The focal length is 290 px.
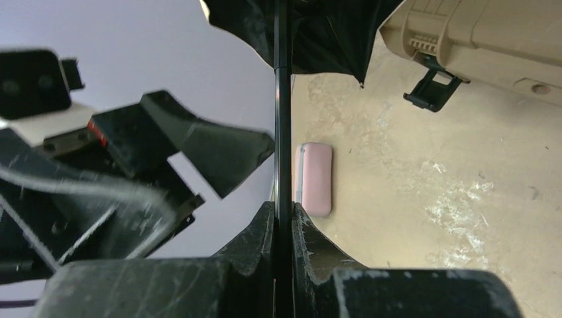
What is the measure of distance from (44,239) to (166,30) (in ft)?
2.327

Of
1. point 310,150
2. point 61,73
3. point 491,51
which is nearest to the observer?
point 61,73

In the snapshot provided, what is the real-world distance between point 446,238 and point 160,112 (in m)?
0.483

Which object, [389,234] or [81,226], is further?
[389,234]

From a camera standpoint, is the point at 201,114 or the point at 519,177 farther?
the point at 201,114

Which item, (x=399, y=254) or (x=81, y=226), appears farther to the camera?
(x=399, y=254)

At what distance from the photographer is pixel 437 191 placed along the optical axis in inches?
19.94

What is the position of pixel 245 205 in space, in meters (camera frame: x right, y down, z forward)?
(-0.133, 0.137, 0.939)

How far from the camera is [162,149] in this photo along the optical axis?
8.51 inches

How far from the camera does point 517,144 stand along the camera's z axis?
1.378 ft

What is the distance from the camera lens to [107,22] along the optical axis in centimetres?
65.0

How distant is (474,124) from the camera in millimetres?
470

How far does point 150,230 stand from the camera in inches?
4.73

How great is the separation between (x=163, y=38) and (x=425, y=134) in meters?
0.652

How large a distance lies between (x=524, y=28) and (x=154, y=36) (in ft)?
2.397

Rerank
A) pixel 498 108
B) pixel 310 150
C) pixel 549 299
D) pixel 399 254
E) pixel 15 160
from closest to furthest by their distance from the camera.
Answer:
pixel 15 160 < pixel 549 299 < pixel 498 108 < pixel 399 254 < pixel 310 150

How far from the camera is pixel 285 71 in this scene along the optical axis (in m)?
0.136

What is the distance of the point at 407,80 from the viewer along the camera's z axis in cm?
57.9

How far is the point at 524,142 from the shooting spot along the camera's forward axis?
0.414 metres

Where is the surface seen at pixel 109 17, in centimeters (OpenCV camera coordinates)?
(-40.5, -33.2, 64.9)

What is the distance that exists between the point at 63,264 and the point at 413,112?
0.572m

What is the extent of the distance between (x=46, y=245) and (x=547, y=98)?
1.279 ft

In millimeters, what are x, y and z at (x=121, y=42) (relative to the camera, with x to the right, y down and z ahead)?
(-388, -285, 671)
